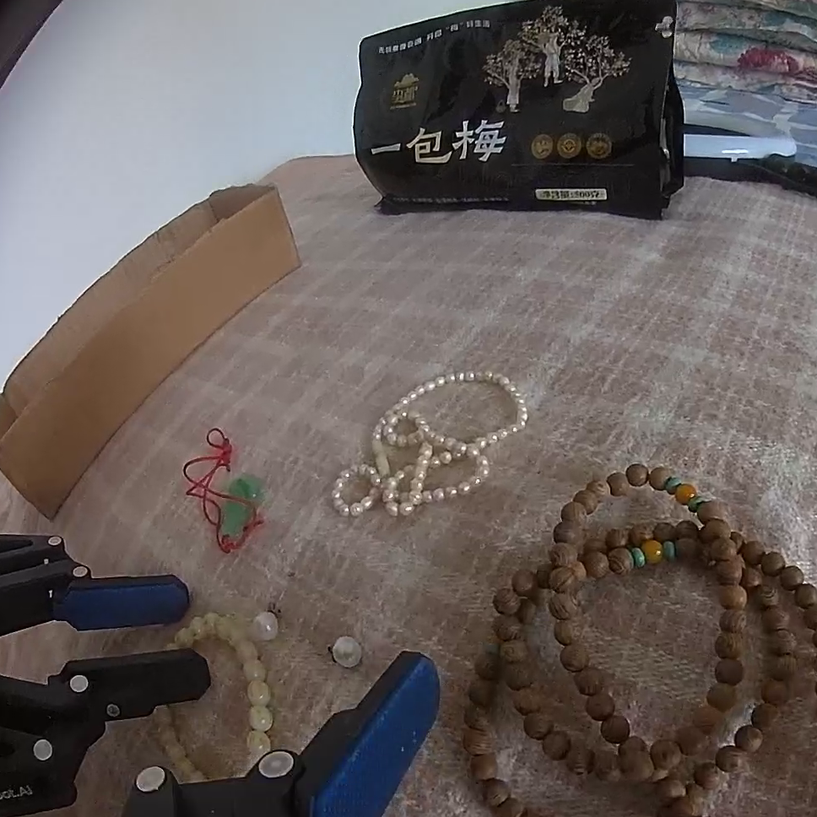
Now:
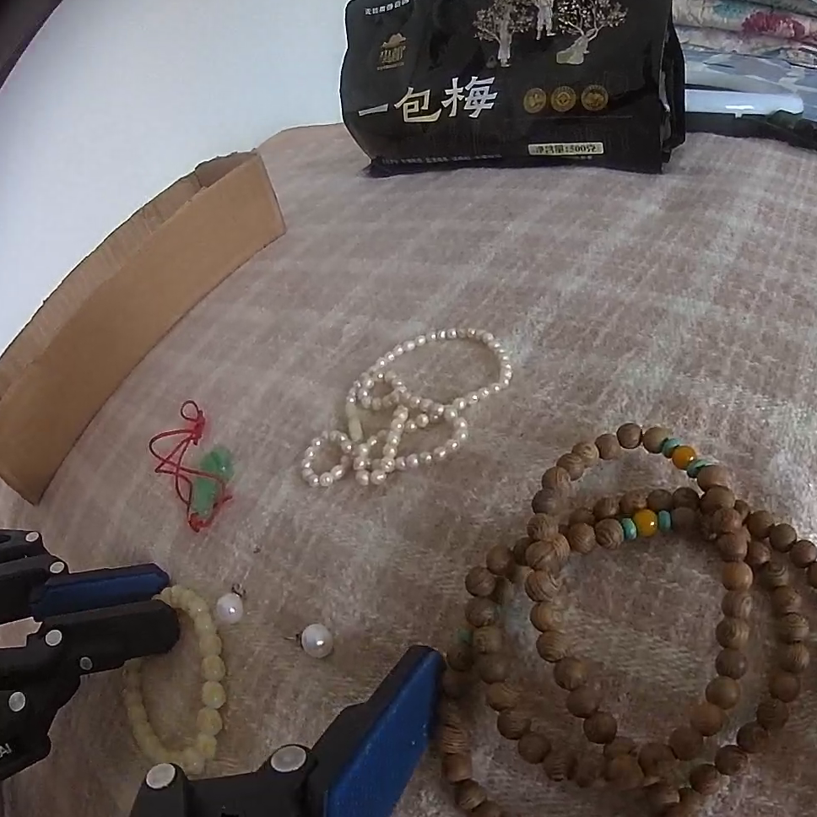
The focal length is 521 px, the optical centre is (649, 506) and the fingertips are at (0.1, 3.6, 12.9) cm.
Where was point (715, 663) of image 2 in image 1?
[714, 673]
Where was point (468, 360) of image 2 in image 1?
[486, 402]
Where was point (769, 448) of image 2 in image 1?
[760, 485]
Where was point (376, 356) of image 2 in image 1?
[399, 395]
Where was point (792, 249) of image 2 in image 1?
[784, 296]
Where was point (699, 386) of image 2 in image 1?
[697, 430]
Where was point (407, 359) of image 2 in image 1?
[428, 399]
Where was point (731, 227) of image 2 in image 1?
[726, 275]
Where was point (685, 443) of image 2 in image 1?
[686, 481]
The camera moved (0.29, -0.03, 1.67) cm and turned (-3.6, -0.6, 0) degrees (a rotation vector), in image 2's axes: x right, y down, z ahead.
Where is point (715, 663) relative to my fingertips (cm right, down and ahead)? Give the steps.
In image 1: (714, 673)
Lens distortion: too large to triangulate
Depth ~ 10.3 cm
Right of the camera = (x - centre x) * depth / focal length = (715 - 649) * 10.3 / 521 = 1.3 cm
Down from the camera = (y - centre y) * depth / focal length = (663 - 506) * 10.3 / 521 = 3.1 cm
Offset = (right, down, depth) - fingertips = (1.3, 3.1, 10.3) - (0.1, 3.6, 12.9) = (1.2, -0.5, -2.6) cm
Is that point where the fingertips would close? maybe
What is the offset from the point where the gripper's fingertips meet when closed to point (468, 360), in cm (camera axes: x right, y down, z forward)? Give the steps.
In image 1: (486, 402)
Lens distortion: too large to triangulate
Depth ~ 16.3 cm
Right of the camera ~ -6.1 cm
Down from the camera ~ -4.9 cm
Offset = (right, down, depth) - fingertips = (-6.1, -4.9, 16.3) - (0.1, 3.6, 12.9) = (-6.2, -8.5, 3.4) cm
Is that point where the fingertips would close? no
